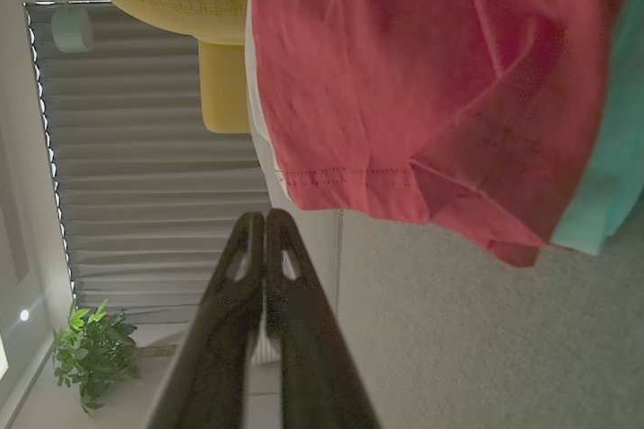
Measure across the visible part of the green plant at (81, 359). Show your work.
Real size ~ 70.1 cm
Endpoints: (57, 381), (126, 319)
Size in the image = sqrt((126 - 57)**2 + (381 - 319)**2) = 93 px
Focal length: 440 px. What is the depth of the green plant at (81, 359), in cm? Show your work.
Depth = focal length * real size / size in the image = 440 * 70.1 / 93 = 331.7 cm
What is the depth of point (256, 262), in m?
0.085
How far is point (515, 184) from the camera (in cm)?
10.7
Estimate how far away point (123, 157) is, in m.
3.927
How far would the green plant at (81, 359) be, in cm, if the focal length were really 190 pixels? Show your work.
Depth = focal length * real size / size in the image = 190 * 70.1 / 93 = 143.2 cm
